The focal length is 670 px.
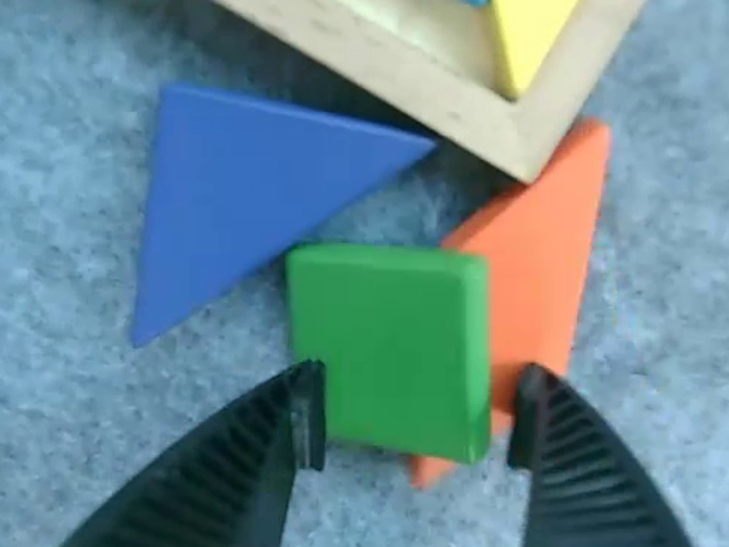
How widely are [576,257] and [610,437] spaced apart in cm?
3.0

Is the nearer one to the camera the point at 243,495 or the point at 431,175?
the point at 243,495

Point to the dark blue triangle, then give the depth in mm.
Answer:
(239, 203), 111 mm

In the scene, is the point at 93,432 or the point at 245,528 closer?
the point at 245,528

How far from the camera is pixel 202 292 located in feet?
0.379

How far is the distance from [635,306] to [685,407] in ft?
0.075

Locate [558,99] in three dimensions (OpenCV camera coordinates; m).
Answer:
(0.030, -0.027, 0.102)

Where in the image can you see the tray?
(365,54)

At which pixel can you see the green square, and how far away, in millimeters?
(394, 346), 113 millimeters

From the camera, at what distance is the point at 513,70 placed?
0.101 meters

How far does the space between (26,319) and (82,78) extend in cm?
4.7

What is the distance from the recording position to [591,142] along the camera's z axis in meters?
0.107

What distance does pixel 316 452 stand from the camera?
11.5cm

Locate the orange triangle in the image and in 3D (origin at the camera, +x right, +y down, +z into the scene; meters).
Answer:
[537,248], at (0.029, -0.004, 0.111)

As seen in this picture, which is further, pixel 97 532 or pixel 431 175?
pixel 431 175

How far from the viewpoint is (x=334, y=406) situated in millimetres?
123

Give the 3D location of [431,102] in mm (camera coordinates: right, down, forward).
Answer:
(10, -26, 102)

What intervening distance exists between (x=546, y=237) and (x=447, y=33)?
1.43 inches

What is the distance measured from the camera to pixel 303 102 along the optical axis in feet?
0.375

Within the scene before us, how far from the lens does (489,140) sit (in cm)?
10.4

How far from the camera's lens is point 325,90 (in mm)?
114
